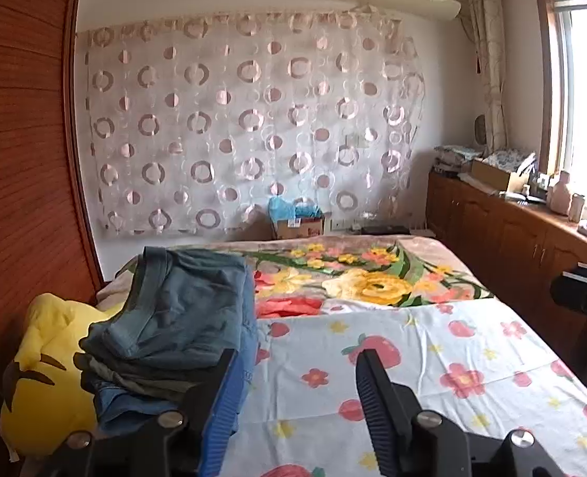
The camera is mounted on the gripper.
pixel 230,44 depth (from camera):
173 centimetres
pixel 113,60 depth (from camera):
161 centimetres
pixel 316,129 depth (from camera):
202 centimetres
pixel 328,414 depth (from camera):
32 centimetres
pixel 418,274 depth (from camera):
124 centimetres
pixel 450,67 depth (from camera):
196 centimetres
